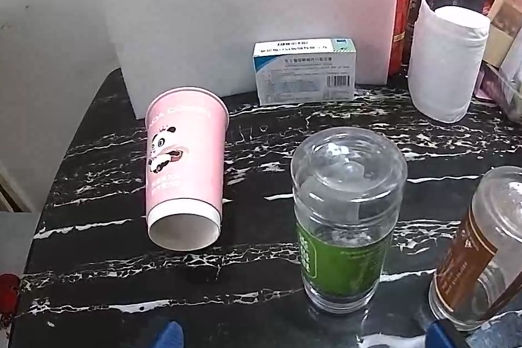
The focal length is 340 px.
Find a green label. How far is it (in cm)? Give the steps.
Position in the image: (334, 268)
Endpoints: (300, 258), (381, 267)
Size in the image = √((381 − 300)² + (267 − 258)²) = 81 px
Actual size ≈ 5.1 cm
Distance from the camera = focal length × actual size ÷ size in the image = 340 × 5.1 ÷ 81 = 21.4 cm
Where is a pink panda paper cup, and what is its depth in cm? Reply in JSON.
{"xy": [186, 120], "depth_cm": 28.8}
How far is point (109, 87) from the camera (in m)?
0.509
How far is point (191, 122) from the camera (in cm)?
28.9
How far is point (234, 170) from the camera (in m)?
0.356
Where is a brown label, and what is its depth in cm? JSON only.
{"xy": [471, 253], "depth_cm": 17.8}
